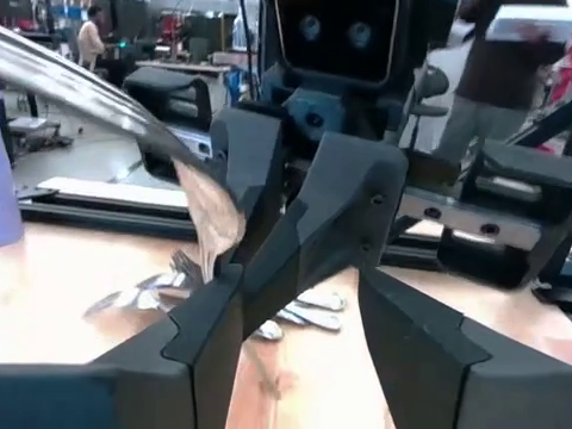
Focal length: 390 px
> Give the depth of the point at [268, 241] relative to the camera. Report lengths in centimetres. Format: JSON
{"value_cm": 12.3}
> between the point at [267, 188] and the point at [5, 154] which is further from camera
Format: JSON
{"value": "point at [5, 154]"}
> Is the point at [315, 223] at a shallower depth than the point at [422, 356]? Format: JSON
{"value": false}
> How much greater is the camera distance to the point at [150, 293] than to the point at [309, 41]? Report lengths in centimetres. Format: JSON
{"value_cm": 24.7}
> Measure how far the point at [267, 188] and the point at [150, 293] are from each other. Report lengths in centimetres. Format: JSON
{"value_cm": 30.8}
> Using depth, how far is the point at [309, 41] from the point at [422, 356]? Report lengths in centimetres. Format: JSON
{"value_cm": 12.4}
